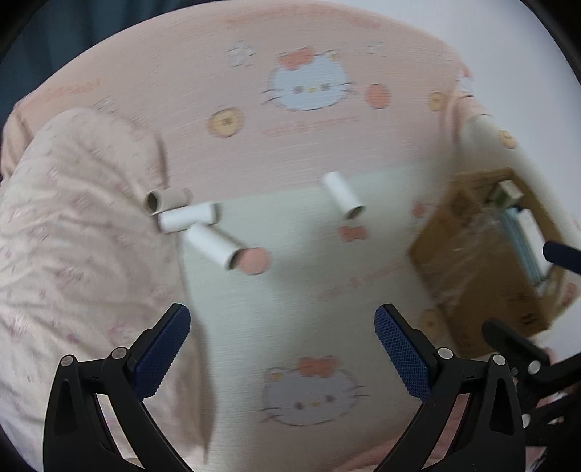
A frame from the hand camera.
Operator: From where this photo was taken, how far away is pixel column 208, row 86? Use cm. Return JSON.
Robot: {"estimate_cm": 34.8}
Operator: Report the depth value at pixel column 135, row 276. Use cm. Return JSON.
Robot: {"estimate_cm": 27.1}
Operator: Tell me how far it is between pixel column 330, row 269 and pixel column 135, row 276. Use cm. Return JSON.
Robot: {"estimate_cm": 30.9}
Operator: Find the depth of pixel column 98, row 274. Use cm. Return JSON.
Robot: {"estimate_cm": 21.7}
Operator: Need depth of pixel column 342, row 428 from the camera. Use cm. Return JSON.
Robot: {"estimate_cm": 22.3}
